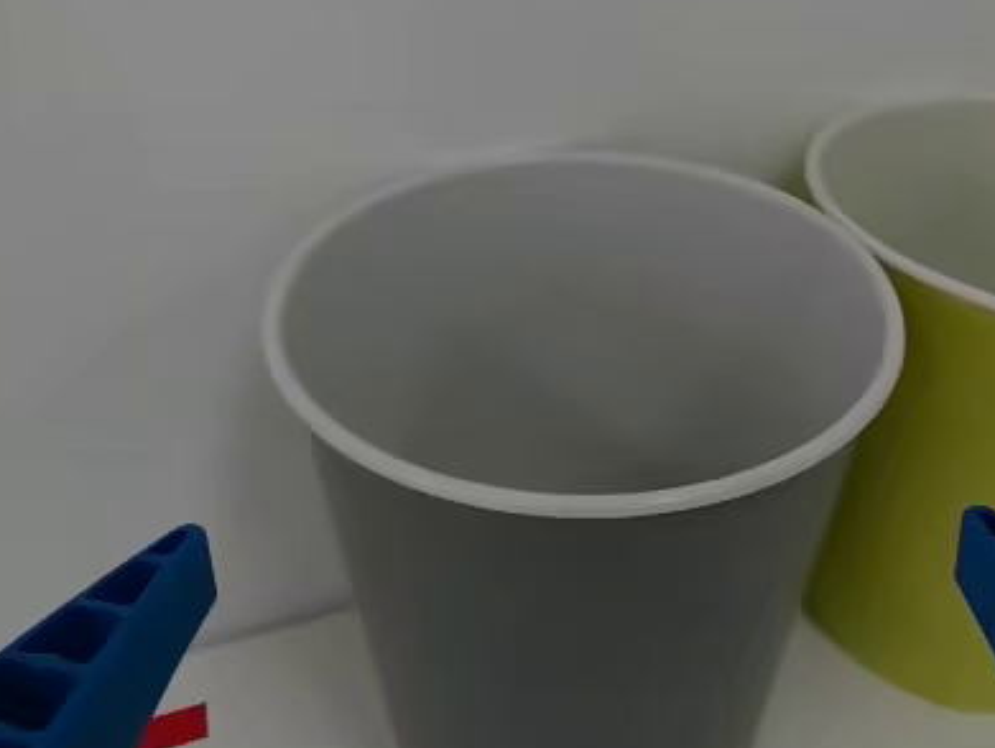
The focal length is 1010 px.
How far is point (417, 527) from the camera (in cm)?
27.4
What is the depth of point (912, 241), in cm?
49.5
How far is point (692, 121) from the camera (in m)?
0.446
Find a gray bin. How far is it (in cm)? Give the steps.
Pixel: (526, 644)
Opposite edges: (283, 391), (793, 590)
Span in the image = √((793 - 283)² + (590 - 391)²) = 547 px
Actual span ≈ 17.4 cm
Depth = focal length · actual span / span in the image = 1010 · 17.4 / 547 = 32.1 cm
